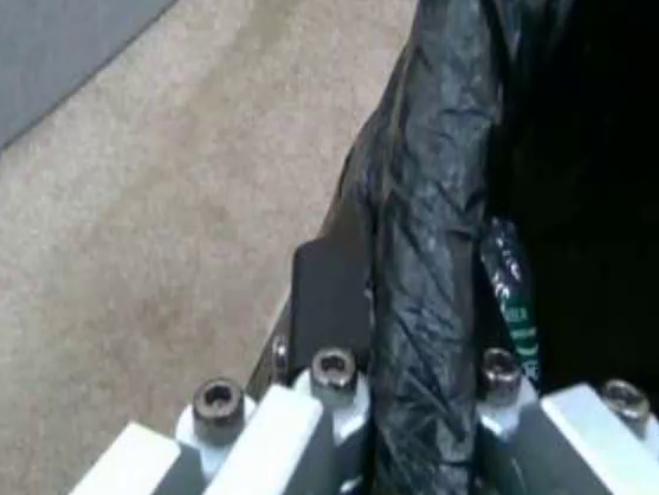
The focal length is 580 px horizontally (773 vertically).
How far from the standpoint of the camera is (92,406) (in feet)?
1.454

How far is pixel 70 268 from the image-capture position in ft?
1.622

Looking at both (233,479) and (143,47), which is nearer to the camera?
(233,479)

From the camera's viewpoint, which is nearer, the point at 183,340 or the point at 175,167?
the point at 183,340

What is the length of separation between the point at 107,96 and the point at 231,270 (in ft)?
0.678

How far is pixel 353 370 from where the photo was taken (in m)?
0.094

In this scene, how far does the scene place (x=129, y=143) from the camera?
56.8cm

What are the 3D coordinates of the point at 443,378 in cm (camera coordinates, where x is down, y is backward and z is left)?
(1.5, -9.2, -1.8)

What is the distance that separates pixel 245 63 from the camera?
0.648m

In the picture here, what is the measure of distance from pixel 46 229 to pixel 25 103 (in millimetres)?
99

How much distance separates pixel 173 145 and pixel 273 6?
0.697 ft

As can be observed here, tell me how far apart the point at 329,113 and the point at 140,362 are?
29.1cm

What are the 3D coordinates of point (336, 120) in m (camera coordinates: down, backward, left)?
(-0.105, -0.631, -0.008)

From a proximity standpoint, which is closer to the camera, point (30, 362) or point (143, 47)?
point (30, 362)

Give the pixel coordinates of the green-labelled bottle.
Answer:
[516, 302]

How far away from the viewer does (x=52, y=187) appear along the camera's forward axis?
53.0cm

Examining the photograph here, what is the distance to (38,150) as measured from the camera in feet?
1.789

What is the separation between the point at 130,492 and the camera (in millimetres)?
74
